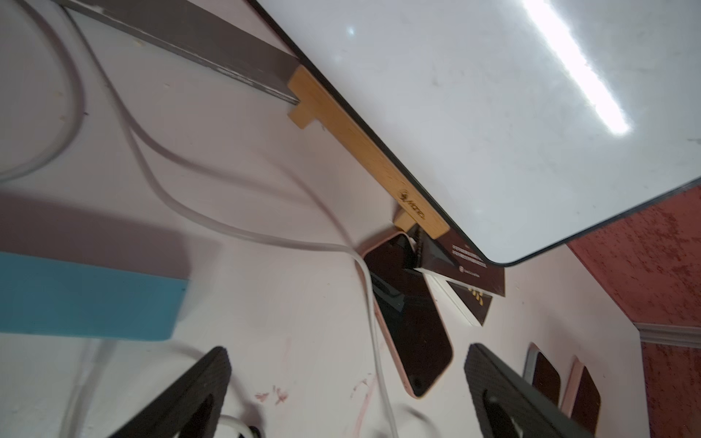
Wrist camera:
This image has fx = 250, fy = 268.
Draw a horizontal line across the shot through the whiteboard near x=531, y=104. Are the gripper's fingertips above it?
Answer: No.
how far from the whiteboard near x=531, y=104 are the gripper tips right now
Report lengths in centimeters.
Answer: Approximately 21.4 cm.
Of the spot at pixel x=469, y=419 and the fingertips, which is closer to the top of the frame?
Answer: The fingertips.
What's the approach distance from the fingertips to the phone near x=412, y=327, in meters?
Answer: Approximately 0.118 m.
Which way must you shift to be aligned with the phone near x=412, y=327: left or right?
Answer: Right.
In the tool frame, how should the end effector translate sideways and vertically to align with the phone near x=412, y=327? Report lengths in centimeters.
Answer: Right by 6.8 cm and down by 12.4 cm.
